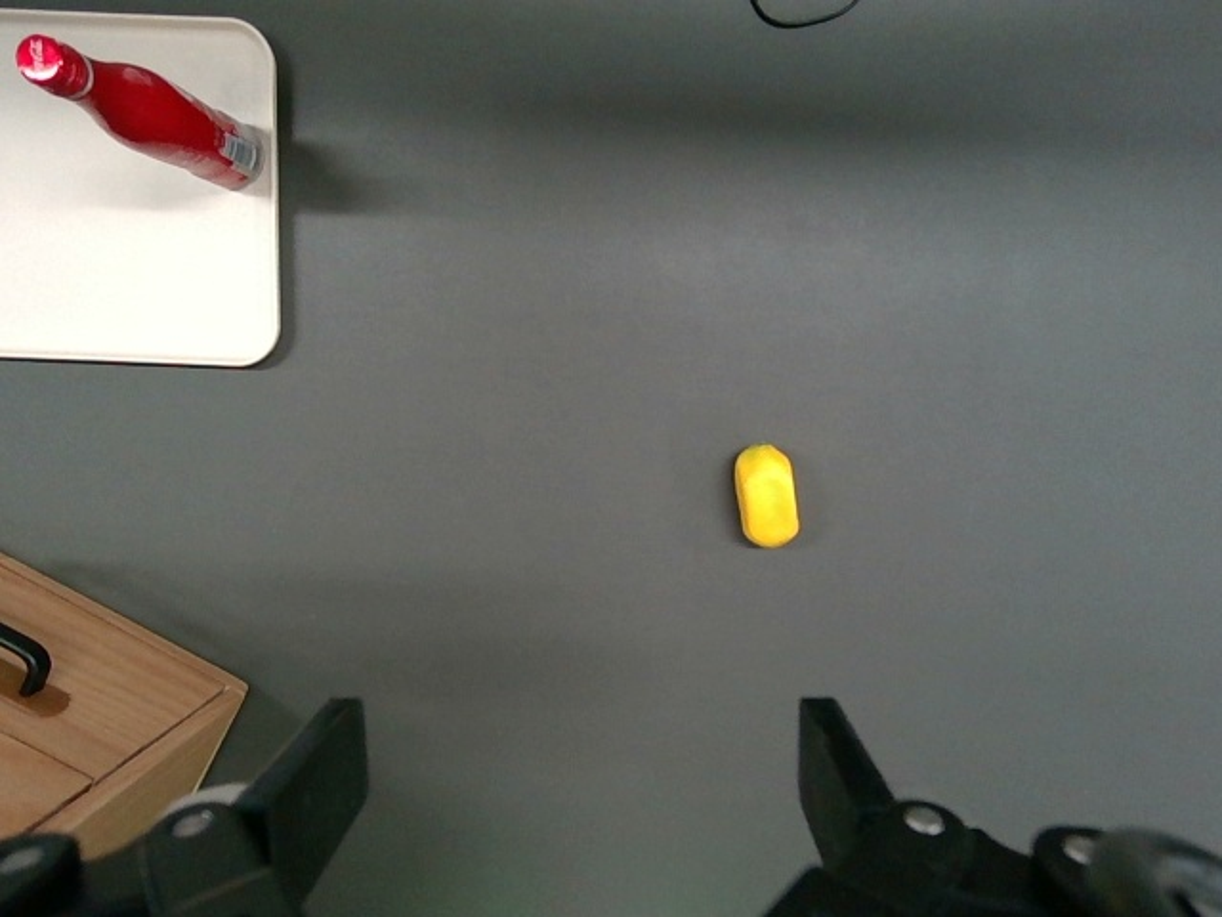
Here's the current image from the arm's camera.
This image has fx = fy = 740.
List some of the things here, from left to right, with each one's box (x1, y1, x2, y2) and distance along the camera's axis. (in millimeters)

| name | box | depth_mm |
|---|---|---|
| white tray | [0, 10, 281, 367] | 592 |
| wooden drawer box | [0, 554, 246, 858] | 526 |
| red bottle | [15, 34, 263, 189] | 449 |
| yellow block | [735, 443, 800, 548] | 564 |

